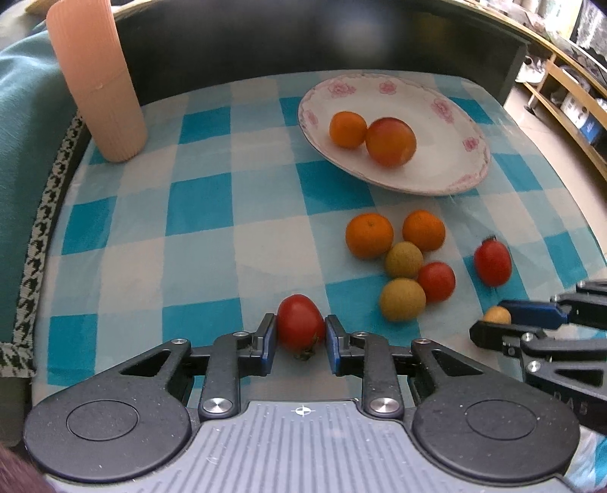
### Depth to the floral plate, please. (Unit: centimeters) Answer in JSON.
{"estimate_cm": 25.2}

### Give the 3D distance separating the red tomato near (299,322) and the pink ribbed cup near (101,83). (Unit: centimeters) Answer in JSON.
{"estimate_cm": 24.9}

### To pick up the red tomato, how wide is it across in centimeters? Answer in JSON.
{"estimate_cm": 2.9}

### What distance is there between the larger reddish fruit near (391,142) and the checked cloth near (197,243) in centimeters? Answer in JSON.
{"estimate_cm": 16.9}

